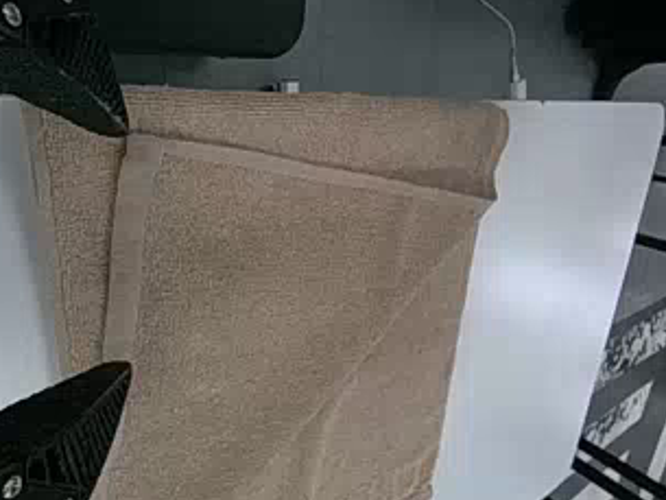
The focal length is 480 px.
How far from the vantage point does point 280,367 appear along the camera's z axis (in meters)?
0.332

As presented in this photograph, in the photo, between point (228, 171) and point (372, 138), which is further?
point (372, 138)

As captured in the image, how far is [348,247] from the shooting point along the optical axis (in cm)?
33.7

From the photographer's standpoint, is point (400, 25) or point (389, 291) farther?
point (400, 25)

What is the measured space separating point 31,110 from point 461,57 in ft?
4.930

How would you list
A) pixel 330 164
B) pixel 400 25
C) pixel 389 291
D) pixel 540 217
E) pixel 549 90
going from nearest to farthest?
pixel 330 164 < pixel 389 291 < pixel 540 217 < pixel 400 25 < pixel 549 90

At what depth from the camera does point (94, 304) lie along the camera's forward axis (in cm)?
24.6

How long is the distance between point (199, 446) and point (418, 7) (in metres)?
1.344

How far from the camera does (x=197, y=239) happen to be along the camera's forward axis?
0.880 ft

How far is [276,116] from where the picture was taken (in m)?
0.270

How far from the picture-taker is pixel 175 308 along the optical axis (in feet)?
0.899

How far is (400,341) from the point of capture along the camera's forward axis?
16.20 inches

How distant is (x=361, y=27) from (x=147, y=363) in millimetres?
1179

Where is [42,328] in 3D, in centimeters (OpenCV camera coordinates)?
(-14.9, 4.0, 23.6)

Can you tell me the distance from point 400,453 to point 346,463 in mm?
73

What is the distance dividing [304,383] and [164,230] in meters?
0.160

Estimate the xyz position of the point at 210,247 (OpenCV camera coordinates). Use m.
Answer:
(-0.072, -0.001, 0.275)

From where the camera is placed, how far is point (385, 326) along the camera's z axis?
38.7 centimetres

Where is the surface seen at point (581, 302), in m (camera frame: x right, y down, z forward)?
(0.320, 0.068, 0.621)

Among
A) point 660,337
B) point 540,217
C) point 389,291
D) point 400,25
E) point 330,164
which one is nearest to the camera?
point 330,164

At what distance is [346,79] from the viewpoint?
126.4cm

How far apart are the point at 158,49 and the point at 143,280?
1.611ft

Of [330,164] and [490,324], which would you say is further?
[490,324]
